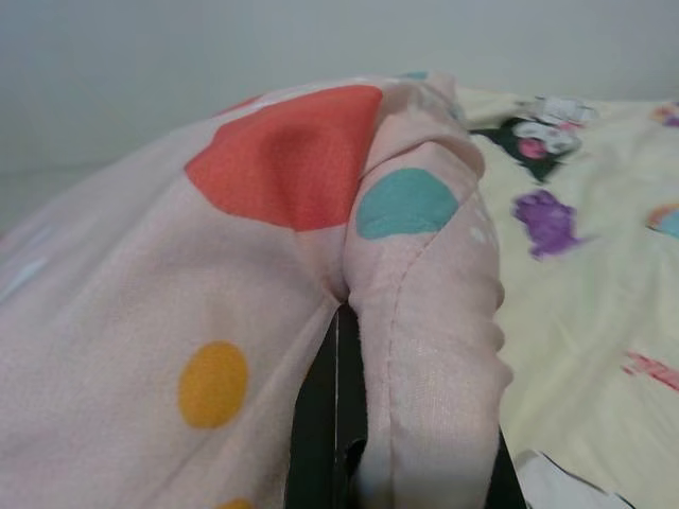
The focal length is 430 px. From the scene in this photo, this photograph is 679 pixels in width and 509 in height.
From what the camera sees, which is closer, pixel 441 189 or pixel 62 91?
pixel 441 189

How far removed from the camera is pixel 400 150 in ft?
0.370

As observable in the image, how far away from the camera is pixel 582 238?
1.620 feet

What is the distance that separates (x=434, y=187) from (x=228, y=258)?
52 millimetres

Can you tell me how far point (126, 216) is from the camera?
10.3 centimetres

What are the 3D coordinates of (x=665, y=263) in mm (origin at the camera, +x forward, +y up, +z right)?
(446, -14, 342)

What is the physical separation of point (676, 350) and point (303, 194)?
0.395 m

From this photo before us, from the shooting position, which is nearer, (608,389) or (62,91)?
(608,389)

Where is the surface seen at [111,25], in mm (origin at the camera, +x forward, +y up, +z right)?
(804, 423, -427)

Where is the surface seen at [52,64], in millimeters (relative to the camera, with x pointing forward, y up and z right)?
(849, 370, -568)

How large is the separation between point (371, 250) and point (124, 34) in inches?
36.40

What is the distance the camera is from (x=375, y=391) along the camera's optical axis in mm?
70

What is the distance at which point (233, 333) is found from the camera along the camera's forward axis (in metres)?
0.089

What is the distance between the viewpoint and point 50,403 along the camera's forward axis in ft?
0.247

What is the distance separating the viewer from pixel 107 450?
0.072 meters

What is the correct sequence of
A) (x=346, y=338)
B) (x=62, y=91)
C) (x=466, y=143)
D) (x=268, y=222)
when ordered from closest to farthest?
(x=346, y=338)
(x=268, y=222)
(x=466, y=143)
(x=62, y=91)

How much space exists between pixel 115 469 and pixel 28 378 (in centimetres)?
2.5

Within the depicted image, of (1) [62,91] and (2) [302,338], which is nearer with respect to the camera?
(2) [302,338]

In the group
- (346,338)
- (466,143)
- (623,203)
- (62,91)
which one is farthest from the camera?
(62,91)

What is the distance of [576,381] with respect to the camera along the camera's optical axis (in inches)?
12.79

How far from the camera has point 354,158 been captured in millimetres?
112

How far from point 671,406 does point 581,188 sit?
34.7 centimetres
